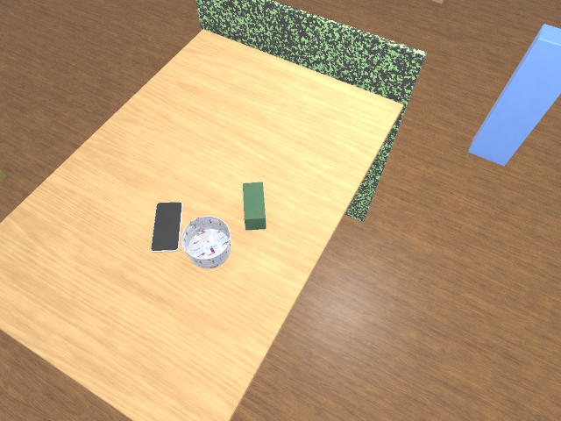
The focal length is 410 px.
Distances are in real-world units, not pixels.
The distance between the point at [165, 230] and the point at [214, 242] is 141 millimeters.
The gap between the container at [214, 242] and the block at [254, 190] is 48 millimeters.
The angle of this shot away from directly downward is 31°.
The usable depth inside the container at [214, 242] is 61 millimeters.
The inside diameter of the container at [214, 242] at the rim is 120 millimeters.
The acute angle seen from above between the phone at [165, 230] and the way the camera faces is 4°.
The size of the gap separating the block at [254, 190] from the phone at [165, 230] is 174 millimeters.
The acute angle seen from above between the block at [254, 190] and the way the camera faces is 6°.
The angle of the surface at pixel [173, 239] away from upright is 89°.
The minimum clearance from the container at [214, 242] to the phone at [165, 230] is 23 millimeters.
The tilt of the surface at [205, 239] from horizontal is 0°.
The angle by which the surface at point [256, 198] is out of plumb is 90°.
